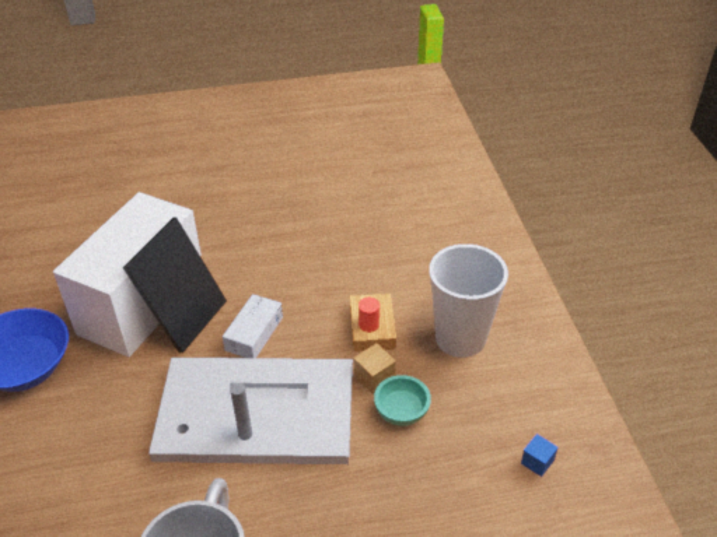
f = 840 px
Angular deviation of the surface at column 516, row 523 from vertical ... 90°
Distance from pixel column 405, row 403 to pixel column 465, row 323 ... 9.5 centimetres
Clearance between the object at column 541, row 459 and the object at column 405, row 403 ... 9.4 centimetres
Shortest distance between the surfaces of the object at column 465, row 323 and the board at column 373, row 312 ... 4.0 centimetres
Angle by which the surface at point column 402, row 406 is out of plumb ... 90°
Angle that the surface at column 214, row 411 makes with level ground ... 0°
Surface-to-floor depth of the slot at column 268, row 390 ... 0.8 centimetres
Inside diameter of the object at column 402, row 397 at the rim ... 4.5 centimetres
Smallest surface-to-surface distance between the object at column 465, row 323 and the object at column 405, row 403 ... 5.5 centimetres
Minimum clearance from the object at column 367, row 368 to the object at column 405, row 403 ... 0.5 centimetres
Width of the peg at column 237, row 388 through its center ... 1.3 centimetres
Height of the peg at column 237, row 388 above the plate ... 6.8 centimetres
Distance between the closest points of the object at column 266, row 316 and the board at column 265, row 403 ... 0.8 centimetres
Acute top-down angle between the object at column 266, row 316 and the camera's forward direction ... 23°
